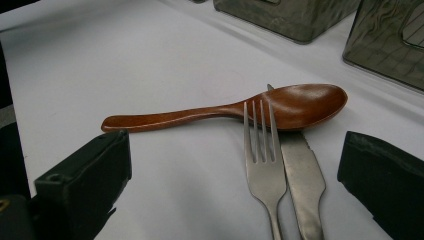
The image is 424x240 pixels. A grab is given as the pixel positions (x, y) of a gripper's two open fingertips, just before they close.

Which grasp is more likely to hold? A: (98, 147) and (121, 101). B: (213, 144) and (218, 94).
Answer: B

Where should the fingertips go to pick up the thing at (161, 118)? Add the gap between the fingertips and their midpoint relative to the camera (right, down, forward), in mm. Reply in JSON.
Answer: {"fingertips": [[210, 133], [211, 102]], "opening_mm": 31, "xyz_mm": [-1, -2, 170]}

